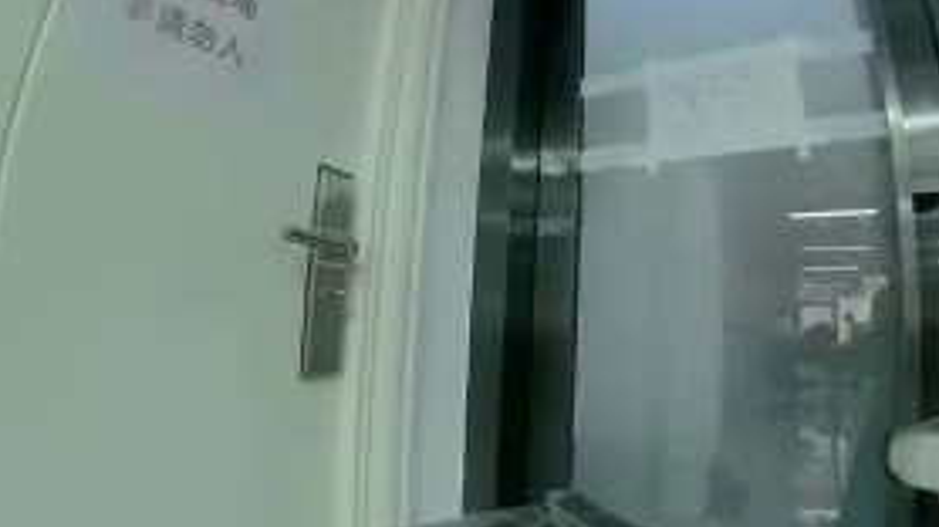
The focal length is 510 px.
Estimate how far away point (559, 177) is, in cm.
115.1
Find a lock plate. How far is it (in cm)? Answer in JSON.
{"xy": [322, 268], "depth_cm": 76.7}
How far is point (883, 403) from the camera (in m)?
0.799
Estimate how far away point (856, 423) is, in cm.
81.5
